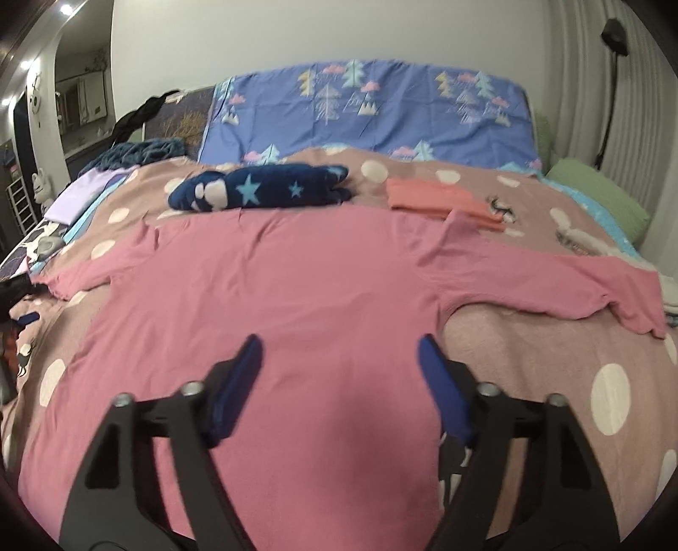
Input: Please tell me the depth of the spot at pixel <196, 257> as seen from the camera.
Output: 31.3 cm
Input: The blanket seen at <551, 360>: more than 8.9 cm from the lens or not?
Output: yes
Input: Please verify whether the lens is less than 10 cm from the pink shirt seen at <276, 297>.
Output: no
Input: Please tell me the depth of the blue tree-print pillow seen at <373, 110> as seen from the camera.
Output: 90.0 cm
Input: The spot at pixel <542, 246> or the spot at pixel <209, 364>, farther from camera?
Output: the spot at pixel <542, 246>
